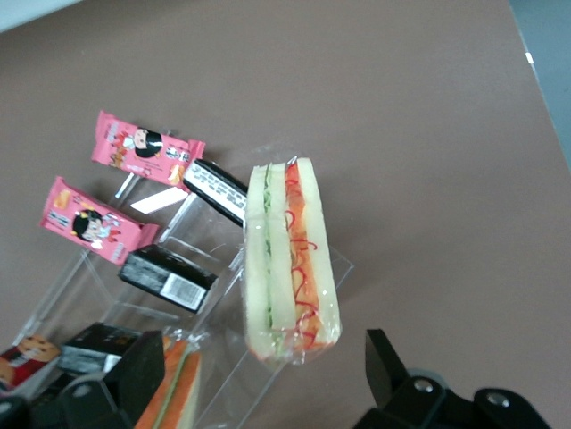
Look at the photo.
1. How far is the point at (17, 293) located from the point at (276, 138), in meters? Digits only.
0.372
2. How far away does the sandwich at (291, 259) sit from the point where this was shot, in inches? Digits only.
8.2
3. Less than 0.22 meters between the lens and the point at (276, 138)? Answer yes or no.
No.
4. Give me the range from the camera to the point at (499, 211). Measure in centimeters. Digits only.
43.5
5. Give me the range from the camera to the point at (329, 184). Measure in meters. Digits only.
0.428
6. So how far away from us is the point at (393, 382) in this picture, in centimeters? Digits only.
10.2
